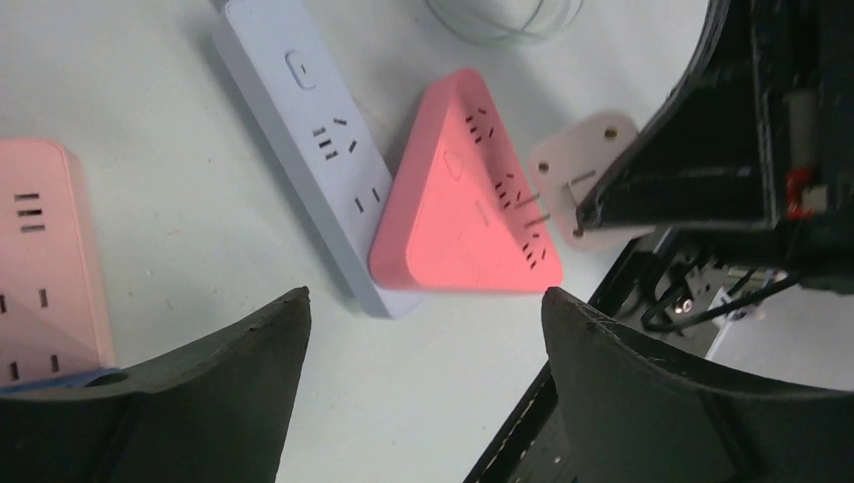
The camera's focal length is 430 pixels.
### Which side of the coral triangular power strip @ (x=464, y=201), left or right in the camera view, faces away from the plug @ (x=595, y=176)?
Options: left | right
left

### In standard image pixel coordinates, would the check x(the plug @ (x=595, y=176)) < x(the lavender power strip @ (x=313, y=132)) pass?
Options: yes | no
no

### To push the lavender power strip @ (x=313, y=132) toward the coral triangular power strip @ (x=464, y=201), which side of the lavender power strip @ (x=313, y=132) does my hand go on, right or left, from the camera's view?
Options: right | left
left

